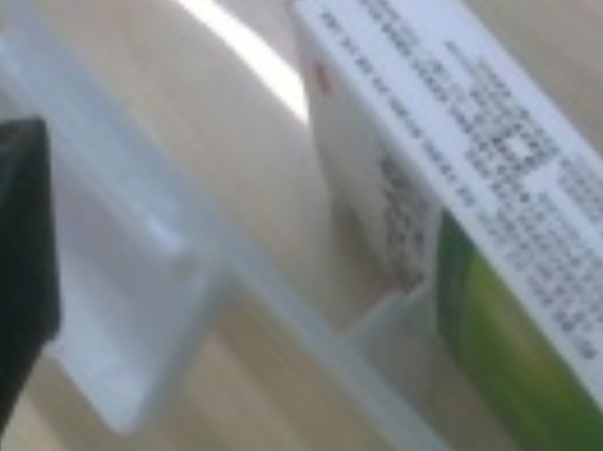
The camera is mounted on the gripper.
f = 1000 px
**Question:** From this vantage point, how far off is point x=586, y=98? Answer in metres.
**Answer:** 0.278 metres.

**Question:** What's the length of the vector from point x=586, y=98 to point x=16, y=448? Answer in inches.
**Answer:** Around 7.0 inches, point to point.

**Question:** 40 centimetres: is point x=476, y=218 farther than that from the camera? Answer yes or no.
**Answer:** no

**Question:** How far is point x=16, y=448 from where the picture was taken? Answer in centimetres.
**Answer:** 25.7 centimetres.

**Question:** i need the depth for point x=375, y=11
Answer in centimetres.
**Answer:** Estimated at 18.2 centimetres.

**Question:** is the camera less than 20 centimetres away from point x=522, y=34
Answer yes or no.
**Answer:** no

